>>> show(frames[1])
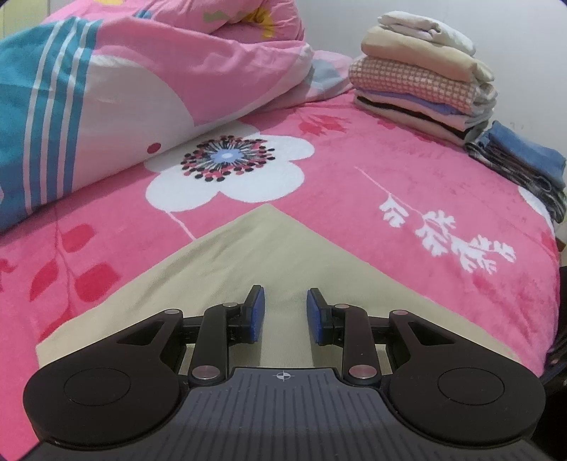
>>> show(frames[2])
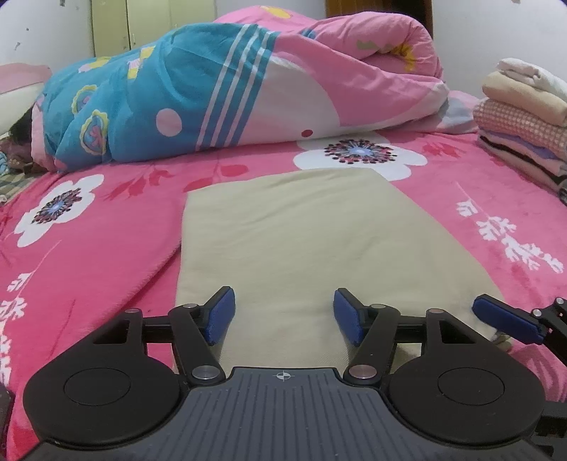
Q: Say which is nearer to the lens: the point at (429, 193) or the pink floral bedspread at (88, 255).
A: The pink floral bedspread at (88, 255)
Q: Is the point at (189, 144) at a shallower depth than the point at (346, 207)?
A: Nope
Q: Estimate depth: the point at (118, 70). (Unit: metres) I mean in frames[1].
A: 0.219 m
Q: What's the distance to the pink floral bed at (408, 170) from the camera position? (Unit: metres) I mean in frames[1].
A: 0.338 m
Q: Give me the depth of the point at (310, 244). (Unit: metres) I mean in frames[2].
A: 0.196 m
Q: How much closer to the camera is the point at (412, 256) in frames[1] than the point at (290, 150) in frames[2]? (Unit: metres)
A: 0.273 m
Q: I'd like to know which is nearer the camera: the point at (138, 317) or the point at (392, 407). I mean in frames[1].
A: The point at (392, 407)
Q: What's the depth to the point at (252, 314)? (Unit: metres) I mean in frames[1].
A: 0.103 m
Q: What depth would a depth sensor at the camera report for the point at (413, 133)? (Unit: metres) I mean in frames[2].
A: 0.564 m
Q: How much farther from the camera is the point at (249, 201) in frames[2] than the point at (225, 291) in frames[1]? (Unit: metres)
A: 0.096 m
